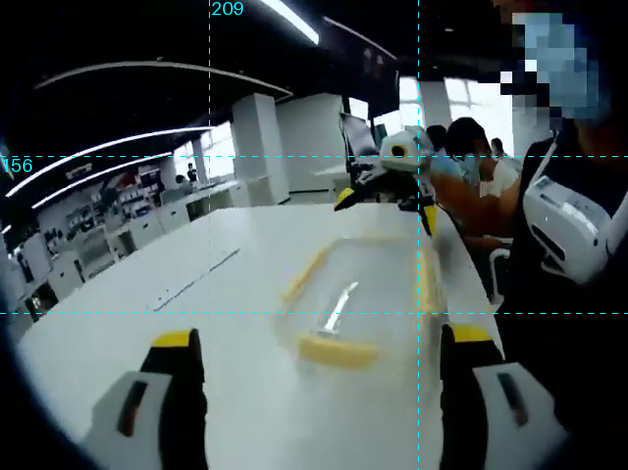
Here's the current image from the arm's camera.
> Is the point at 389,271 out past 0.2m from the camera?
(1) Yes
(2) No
1
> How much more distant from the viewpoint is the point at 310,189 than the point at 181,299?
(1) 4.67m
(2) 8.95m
1
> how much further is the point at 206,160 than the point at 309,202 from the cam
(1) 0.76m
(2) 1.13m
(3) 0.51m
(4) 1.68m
2
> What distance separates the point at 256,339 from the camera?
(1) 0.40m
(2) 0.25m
2
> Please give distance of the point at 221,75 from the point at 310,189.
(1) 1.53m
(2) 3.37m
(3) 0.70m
2
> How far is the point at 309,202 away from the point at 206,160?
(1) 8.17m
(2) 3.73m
2
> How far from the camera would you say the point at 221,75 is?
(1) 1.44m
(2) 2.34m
2
